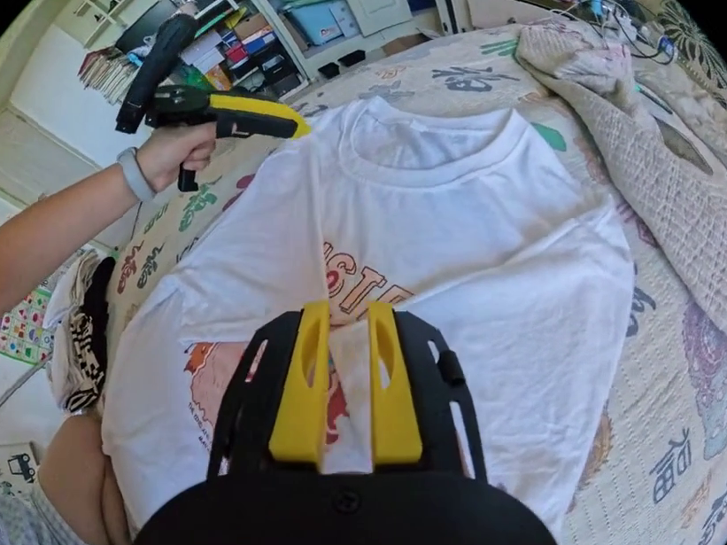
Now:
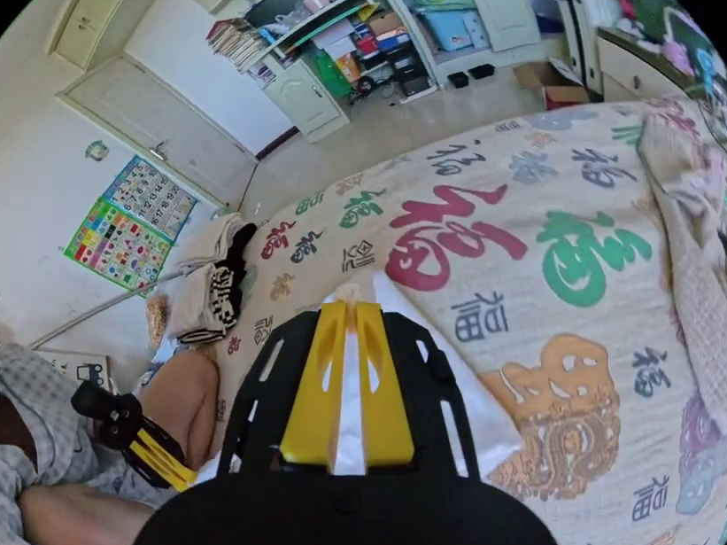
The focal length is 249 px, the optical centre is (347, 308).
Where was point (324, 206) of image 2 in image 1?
[167, 215]
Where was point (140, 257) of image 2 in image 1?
[36, 325]
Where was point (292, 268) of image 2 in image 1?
[138, 296]
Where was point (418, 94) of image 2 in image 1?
[290, 92]
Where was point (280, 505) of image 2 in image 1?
on the gripper
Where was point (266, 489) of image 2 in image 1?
on the gripper
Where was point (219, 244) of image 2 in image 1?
[74, 288]
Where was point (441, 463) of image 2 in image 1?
on the gripper
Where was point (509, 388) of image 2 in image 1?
hidden
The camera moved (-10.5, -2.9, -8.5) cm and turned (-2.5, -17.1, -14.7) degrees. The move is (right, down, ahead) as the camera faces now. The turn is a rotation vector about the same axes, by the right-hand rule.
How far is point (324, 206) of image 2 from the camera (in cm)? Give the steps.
Same point in image 1: (167, 215)
Lens distortion: too large to triangulate
Depth ≈ 52.7 cm
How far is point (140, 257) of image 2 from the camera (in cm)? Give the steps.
Same point in image 1: (36, 325)
Lens distortion: too large to triangulate
Depth ≈ 128.4 cm
